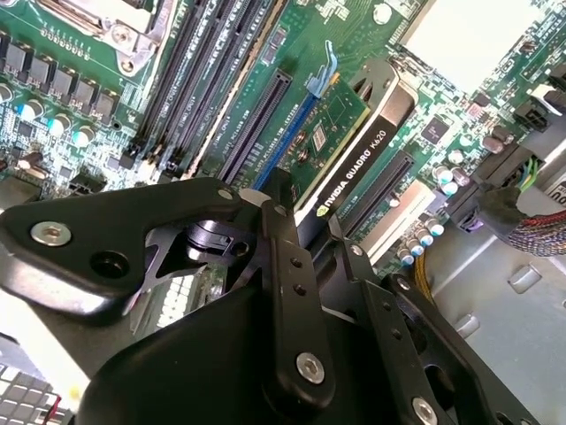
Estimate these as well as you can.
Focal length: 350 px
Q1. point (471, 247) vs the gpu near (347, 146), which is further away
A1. point (471, 247)

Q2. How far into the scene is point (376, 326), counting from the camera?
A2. 0.084 meters

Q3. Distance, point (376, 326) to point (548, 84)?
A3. 0.177 meters

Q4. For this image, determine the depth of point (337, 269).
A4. 0.118 meters

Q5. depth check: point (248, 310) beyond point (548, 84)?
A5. no

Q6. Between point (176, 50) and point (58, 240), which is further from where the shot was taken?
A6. point (176, 50)

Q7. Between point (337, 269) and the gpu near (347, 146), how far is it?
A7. 0.042 meters

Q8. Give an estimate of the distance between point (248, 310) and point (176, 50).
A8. 0.138 meters

